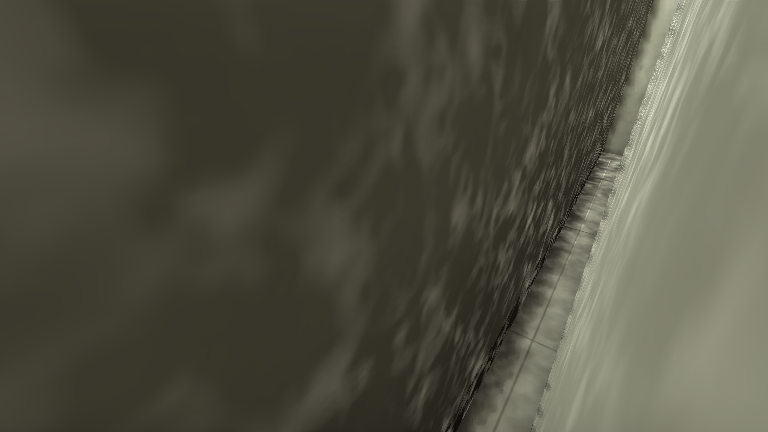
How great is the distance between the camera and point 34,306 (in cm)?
7.2

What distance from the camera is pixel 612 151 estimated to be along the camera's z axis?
203.8cm

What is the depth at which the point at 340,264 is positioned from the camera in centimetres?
15.9

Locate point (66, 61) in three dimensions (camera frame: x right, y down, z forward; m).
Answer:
(-0.057, -0.028, 0.065)

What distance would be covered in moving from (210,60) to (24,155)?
0.041 metres

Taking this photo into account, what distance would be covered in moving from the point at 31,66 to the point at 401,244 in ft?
0.539

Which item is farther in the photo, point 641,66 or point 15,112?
point 641,66

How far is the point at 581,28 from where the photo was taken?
1.486ft

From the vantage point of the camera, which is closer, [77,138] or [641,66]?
[77,138]

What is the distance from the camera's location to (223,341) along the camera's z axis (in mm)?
116

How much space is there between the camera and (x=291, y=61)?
0.345ft

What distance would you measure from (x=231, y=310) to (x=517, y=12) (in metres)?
0.255

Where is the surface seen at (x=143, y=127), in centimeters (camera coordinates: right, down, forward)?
(-5.2, -1.9, 7.8)

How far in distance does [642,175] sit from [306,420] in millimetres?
221

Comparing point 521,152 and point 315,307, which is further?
point 521,152

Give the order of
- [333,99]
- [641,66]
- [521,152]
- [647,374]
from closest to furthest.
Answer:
[647,374]
[333,99]
[521,152]
[641,66]

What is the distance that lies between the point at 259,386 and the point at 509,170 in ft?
0.999

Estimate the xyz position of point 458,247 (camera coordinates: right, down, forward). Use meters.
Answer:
(0.061, 0.026, 0.297)

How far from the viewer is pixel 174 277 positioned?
0.095 m

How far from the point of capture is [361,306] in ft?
0.613

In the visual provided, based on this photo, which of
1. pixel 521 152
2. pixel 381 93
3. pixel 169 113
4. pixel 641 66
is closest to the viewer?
pixel 169 113

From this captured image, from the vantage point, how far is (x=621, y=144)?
2002 millimetres
